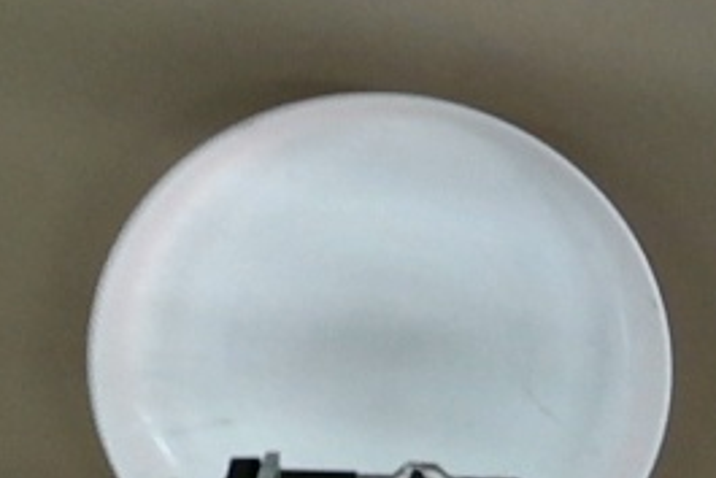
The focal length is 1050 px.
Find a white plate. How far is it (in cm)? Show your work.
Location: (376, 279)
Edge pixels: (101, 288), (664, 334)
Span in pixels = √((664 − 101)² + (334 − 288)²) = 565 px
Physical span ≈ 17.7 cm
Depth = focal length × physical span / span in pixels = 1050 × 17.7 / 565 = 32.9 cm
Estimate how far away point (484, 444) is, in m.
0.35
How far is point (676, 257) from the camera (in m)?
0.34
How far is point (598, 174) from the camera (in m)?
0.33
